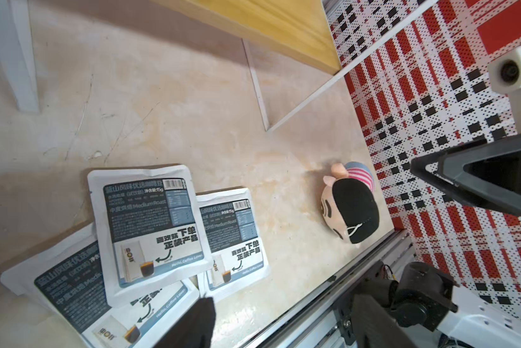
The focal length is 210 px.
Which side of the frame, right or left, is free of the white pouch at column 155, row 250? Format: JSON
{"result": "right"}
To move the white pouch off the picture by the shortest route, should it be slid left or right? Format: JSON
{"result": "left"}
